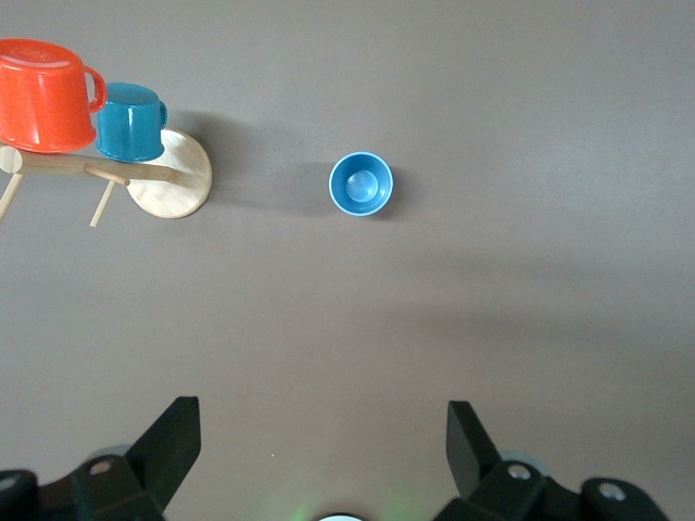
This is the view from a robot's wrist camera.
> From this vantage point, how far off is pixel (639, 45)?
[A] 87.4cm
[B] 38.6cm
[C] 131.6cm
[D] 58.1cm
D
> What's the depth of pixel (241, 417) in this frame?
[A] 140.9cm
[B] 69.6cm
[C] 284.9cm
B
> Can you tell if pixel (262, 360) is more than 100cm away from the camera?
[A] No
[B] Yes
A
